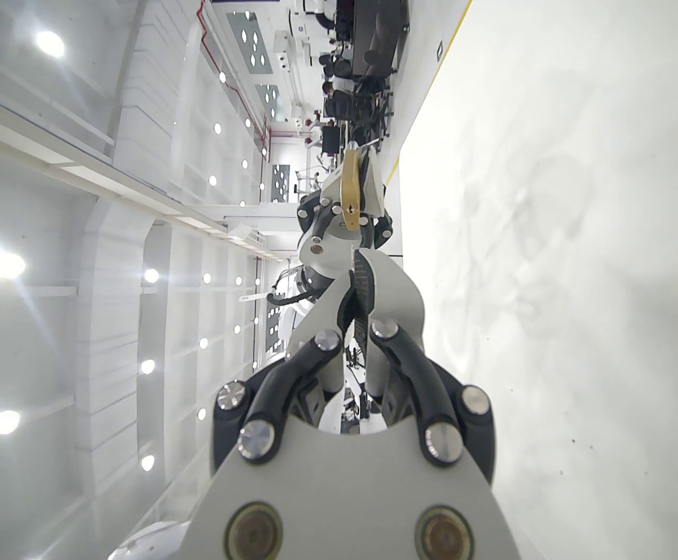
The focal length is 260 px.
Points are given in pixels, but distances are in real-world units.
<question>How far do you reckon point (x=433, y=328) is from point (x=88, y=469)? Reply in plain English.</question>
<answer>The Euclidean distance from point (x=433, y=328) to point (x=88, y=469) measures 4276 mm.</answer>
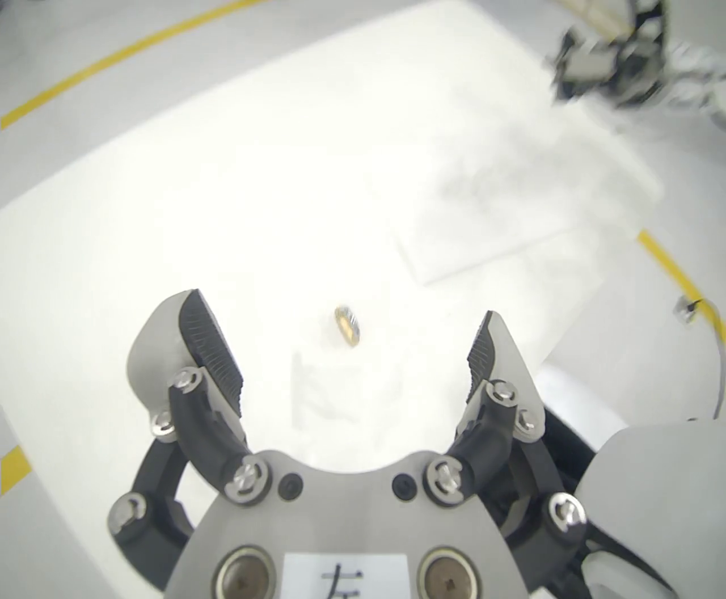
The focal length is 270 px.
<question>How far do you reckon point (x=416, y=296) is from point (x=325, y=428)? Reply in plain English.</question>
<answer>The Euclidean distance from point (x=416, y=296) to point (x=325, y=428) measures 186 mm.</answer>
